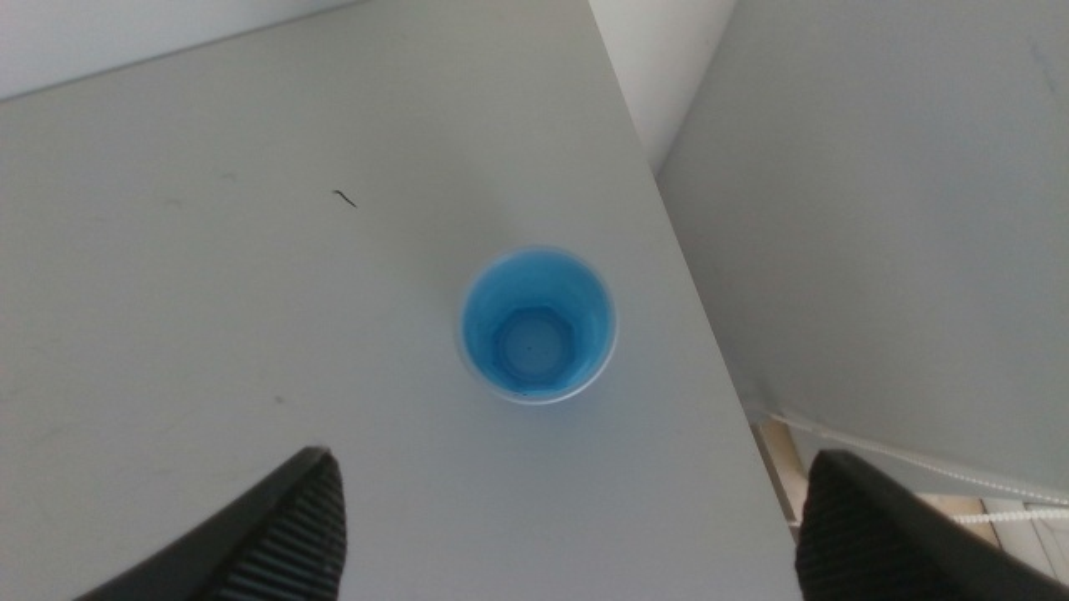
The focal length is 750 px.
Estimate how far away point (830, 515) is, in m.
0.11
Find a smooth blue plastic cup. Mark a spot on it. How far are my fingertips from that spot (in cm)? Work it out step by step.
Where the fingertips would meet: pixel (576, 500), depth ≈ 11.9 cm
Smooth blue plastic cup: pixel (537, 316), depth ≈ 41.4 cm
Forward = object depth − fingertip depth = 41.4 − 11.9 = 29.5 cm
Right of the fingertips ≈ -0.5 cm
Down from the fingertips ≈ -2.2 cm
Total distance = √(forward² + right² + down²) = √(29.5² + (-0.5)² + (-2.2)²) = 29.6 cm
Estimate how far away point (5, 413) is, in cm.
40.2
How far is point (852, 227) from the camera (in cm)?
52.5
